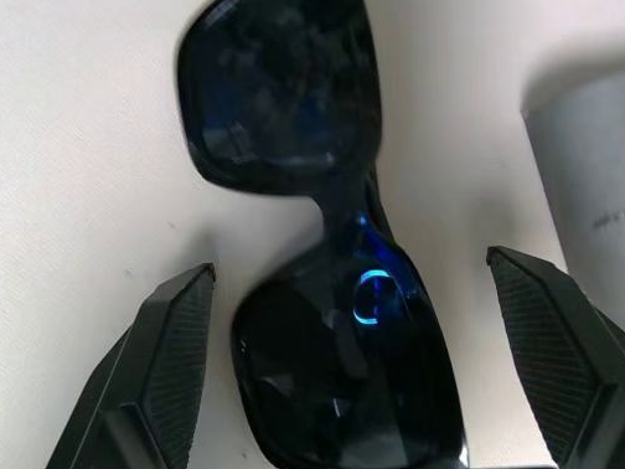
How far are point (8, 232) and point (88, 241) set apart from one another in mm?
21

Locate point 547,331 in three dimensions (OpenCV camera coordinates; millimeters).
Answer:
(46, 19, 94)

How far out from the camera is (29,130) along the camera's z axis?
12.9 cm

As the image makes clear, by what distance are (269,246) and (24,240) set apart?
0.208 ft

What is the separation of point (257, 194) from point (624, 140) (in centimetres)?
9.7

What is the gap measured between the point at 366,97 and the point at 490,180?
0.042 m

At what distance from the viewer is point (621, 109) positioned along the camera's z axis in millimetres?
126

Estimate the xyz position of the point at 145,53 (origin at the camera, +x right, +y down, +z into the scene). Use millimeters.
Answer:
(-45, -49, 133)

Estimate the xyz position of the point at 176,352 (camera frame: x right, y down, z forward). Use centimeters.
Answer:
(-2.6, 2.3, 9.3)

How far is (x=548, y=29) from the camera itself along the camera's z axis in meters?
0.144

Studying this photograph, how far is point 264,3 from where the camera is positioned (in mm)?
133

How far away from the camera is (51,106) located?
130 millimetres

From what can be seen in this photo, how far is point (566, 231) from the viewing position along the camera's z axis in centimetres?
13.8

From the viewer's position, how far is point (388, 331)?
0.386ft

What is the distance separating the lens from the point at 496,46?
0.142 metres

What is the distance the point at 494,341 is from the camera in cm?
13.3

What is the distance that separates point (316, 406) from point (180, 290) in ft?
0.146

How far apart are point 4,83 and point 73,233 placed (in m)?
0.044

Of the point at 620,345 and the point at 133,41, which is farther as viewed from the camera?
the point at 133,41

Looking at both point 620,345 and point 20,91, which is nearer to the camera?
point 620,345
